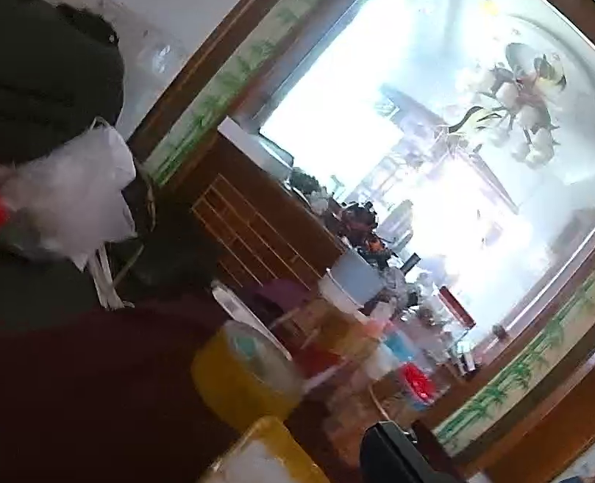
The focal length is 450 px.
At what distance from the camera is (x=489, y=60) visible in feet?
5.109

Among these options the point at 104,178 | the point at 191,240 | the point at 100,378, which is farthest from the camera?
the point at 191,240

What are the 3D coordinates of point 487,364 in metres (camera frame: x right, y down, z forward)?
(0.643, 0.369, 1.354)

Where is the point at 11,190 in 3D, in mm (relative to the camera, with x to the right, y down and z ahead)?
(-547, -113, 752)

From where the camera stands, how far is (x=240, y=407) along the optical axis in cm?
34.5

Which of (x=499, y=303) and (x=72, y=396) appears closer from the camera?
(x=72, y=396)

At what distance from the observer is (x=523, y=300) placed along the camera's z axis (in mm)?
1452

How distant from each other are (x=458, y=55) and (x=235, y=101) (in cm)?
88.8

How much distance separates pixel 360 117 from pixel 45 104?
107.6cm

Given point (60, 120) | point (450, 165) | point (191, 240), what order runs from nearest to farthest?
1. point (60, 120)
2. point (191, 240)
3. point (450, 165)

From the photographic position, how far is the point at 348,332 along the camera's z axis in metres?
0.527

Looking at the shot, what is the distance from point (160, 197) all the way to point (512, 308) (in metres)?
1.266

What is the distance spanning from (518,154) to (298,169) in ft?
2.772

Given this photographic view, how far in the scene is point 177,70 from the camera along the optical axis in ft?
5.207

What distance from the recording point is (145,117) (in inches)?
63.91

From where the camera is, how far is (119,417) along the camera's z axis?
25.2 centimetres

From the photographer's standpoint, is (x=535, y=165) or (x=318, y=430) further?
(x=535, y=165)

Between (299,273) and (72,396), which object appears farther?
(299,273)

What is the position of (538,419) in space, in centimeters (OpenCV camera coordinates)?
(85.7, 54.8, 130.0)

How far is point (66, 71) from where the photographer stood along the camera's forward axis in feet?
3.483

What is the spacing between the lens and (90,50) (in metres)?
1.118

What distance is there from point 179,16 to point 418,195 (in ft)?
3.478

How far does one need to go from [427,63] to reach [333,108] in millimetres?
423
